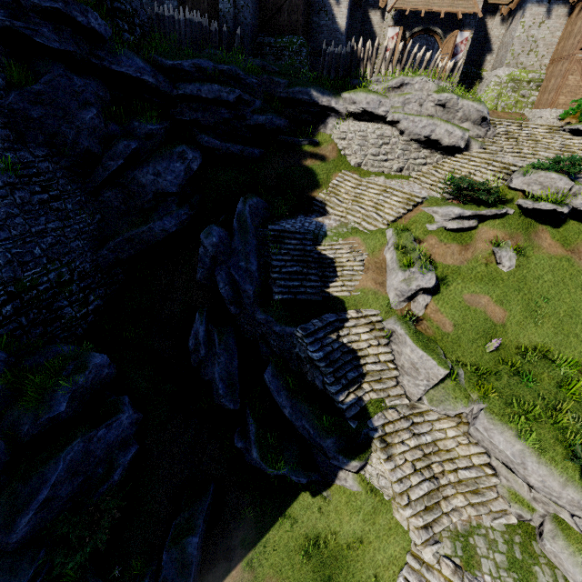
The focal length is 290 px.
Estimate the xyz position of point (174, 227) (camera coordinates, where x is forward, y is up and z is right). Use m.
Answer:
(14.09, 3.06, -5.66)

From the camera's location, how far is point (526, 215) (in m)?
13.8

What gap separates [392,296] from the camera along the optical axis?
1288 centimetres

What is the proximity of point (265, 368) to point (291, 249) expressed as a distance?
5725mm

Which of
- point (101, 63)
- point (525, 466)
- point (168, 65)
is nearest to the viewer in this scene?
point (525, 466)

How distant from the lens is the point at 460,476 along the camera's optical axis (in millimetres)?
9992

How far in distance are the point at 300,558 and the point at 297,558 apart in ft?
0.32

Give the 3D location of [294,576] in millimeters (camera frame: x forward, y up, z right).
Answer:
(9422, -9260, 103)

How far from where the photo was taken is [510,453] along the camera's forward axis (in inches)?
368

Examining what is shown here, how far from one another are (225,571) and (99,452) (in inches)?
237

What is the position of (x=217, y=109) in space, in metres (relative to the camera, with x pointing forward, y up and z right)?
(14.41, 8.99, -3.63)

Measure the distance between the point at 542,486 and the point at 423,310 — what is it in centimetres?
669

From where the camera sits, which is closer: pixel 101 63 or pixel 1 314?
pixel 1 314

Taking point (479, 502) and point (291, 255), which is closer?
point (479, 502)

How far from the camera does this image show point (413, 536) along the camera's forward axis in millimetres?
8977

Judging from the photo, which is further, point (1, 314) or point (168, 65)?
point (168, 65)

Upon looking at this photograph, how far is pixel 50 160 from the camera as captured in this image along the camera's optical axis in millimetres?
11000

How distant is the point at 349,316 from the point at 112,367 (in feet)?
32.2

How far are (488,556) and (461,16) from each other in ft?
97.2

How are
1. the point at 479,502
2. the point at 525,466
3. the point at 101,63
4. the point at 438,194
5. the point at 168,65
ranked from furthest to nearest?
1. the point at 438,194
2. the point at 168,65
3. the point at 101,63
4. the point at 479,502
5. the point at 525,466

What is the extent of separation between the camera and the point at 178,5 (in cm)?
1884

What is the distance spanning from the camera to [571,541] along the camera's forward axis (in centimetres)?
861

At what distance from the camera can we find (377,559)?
9.34m
